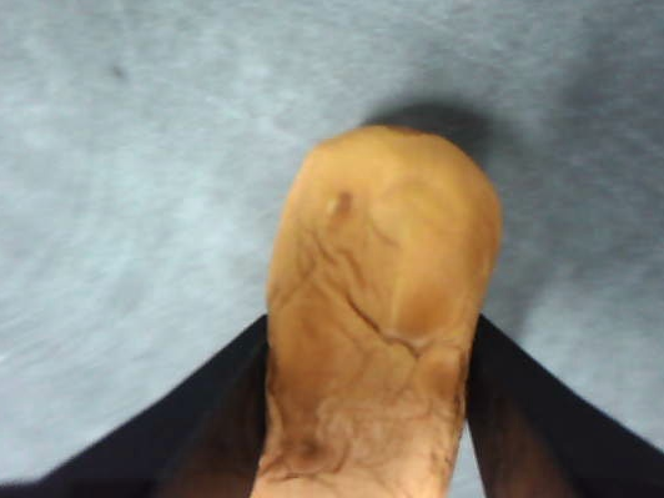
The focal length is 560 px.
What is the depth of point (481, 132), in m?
0.14
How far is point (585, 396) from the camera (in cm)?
14.4
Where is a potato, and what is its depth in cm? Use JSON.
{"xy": [382, 311], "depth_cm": 9.9}
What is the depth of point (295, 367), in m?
0.10
